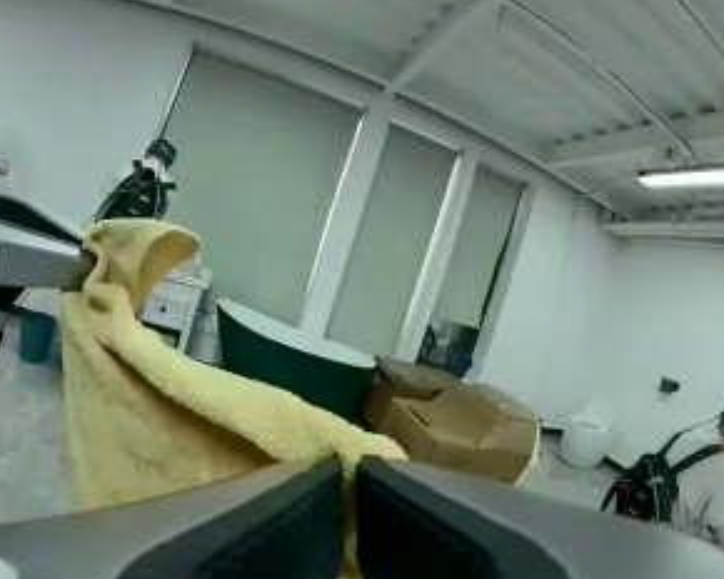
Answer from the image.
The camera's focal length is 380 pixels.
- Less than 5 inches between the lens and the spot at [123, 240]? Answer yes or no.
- No.
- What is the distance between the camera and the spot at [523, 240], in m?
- 3.85 metres.
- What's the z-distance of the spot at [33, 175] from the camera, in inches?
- 94 inches.
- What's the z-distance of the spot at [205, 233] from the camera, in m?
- 3.03 metres.
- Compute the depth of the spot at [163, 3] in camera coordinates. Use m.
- 2.29 metres.
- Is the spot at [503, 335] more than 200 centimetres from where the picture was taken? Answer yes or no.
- Yes.
